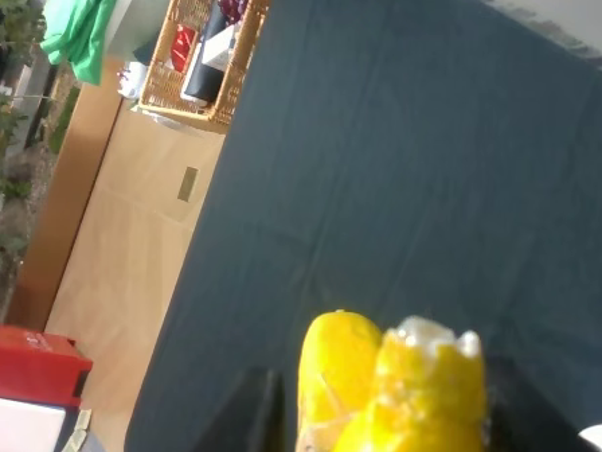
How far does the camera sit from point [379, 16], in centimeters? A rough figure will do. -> About 61 centimeters.
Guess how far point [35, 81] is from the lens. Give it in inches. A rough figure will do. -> About 135 inches.
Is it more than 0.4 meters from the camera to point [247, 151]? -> Yes.
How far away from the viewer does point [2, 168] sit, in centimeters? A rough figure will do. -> About 340 centimeters.
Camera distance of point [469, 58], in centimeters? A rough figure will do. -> About 51 centimeters.
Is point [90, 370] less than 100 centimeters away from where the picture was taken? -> No.
